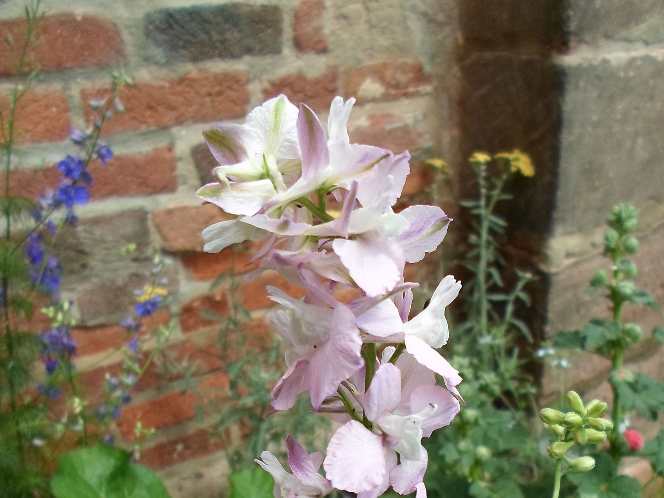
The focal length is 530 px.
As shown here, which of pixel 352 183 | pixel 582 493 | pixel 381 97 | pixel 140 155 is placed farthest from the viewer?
pixel 381 97

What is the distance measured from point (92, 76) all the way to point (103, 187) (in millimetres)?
145

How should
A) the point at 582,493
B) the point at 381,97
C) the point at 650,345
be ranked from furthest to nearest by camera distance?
the point at 650,345 → the point at 381,97 → the point at 582,493

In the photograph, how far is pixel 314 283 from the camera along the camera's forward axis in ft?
0.89

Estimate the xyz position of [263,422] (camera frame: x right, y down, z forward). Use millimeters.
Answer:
(-97, 248, 752)

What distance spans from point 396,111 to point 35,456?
0.75 metres

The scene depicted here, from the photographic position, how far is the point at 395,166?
27cm

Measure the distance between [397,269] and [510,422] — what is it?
56 centimetres

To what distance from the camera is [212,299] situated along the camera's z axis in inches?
33.2

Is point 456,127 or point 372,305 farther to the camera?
point 456,127

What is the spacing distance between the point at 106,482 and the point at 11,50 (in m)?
0.50

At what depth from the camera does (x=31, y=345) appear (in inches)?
25.7

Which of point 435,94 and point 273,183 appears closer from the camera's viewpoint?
point 273,183

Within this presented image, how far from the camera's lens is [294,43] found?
796 millimetres

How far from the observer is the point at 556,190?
34.2 inches

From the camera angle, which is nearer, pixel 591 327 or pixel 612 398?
pixel 591 327

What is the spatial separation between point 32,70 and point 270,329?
0.51m

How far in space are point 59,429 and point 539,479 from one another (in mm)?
656

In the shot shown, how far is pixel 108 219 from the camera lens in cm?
74

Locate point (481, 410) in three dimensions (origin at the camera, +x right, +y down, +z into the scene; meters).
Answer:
(0.21, 0.23, 0.74)

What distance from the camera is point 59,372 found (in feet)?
2.20

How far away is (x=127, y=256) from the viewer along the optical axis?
2.51 ft

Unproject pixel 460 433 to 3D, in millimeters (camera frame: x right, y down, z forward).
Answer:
(167, 240, 685)
